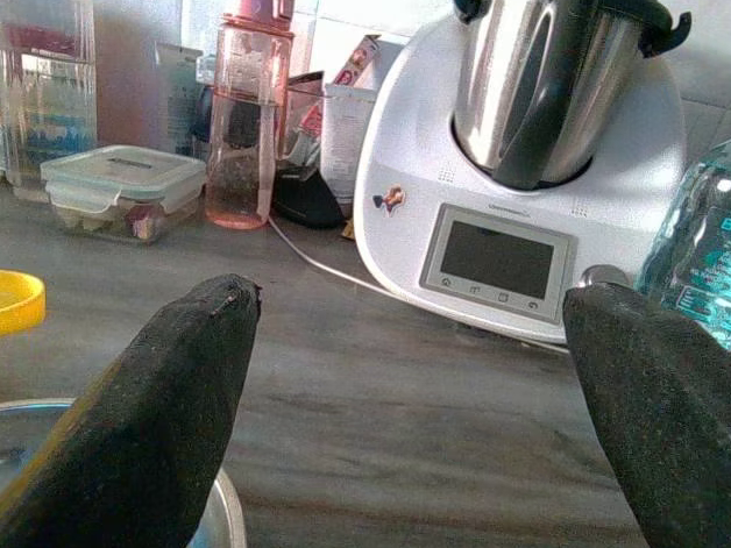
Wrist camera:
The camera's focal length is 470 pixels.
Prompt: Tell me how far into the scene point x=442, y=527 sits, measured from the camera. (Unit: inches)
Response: Its depth is about 9.1 inches.

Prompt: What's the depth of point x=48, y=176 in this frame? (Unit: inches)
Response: About 16.0 inches from the camera.

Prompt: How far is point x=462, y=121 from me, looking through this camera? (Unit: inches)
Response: About 18.1 inches.

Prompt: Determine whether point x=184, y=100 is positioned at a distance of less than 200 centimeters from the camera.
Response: Yes

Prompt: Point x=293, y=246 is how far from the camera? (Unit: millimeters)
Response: Estimated at 510 millimeters.

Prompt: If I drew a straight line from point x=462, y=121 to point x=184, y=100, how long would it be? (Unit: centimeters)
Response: Around 39.4 centimeters.

